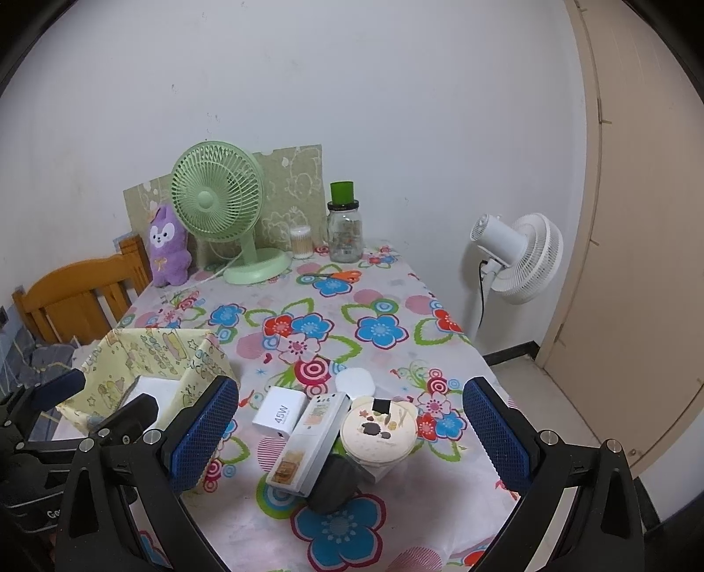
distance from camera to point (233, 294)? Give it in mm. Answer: 544 mm
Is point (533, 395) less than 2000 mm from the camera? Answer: Yes
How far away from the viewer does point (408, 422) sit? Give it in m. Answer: 0.240 m
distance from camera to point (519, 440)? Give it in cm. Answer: 6.5 cm
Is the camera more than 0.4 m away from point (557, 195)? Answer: Yes
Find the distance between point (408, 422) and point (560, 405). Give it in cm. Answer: 126.4 cm
